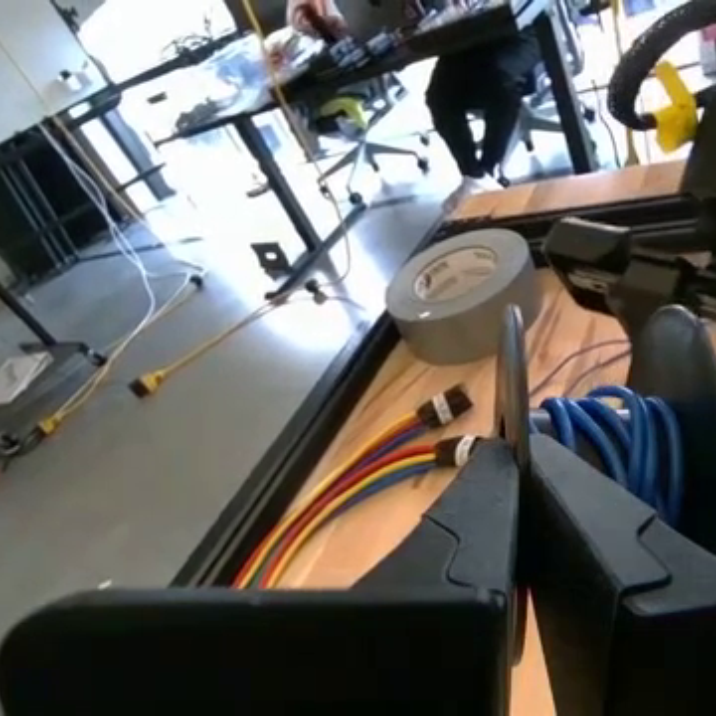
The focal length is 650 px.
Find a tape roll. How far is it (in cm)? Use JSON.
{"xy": [462, 279], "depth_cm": 58.3}
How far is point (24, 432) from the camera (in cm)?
270.7
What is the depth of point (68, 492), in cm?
224.7
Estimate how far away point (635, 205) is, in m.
0.601
